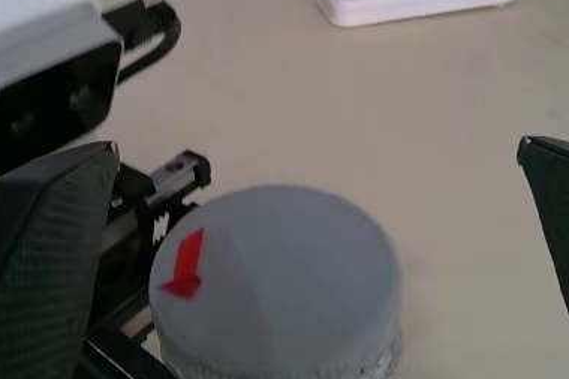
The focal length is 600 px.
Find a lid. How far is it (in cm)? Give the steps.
Position in the image: (286, 310)
Opposite edges: (150, 295), (399, 295)
Size in pixels = 399 − 150 = 249 px
Real size ≈ 6.0 cm
Distance from the camera = focal length × real size ÷ size in pixels = 600 × 6.0 ÷ 249 = 14.5 cm
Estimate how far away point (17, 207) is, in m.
0.07
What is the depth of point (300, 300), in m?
0.14
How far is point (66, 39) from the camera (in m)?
0.14
